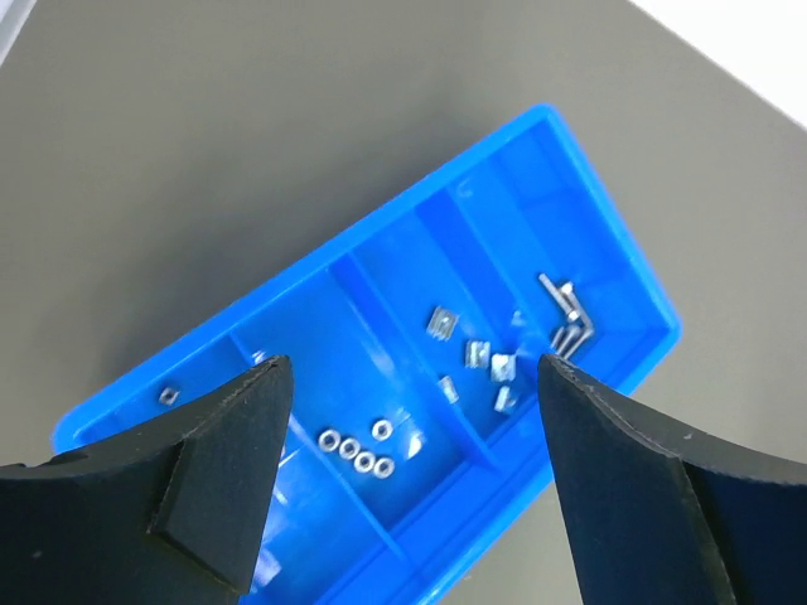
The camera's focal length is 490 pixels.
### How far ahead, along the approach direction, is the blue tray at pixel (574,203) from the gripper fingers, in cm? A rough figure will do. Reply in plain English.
Along the tool axis, the blue tray at pixel (574,203) sits beyond the tool tip by 21 cm.

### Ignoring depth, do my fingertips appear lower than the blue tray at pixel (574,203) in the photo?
Yes.

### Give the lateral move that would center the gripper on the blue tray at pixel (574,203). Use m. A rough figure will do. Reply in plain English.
Compared with the fingertips, the blue tray at pixel (574,203) sits off to the side by 0.12 m right.

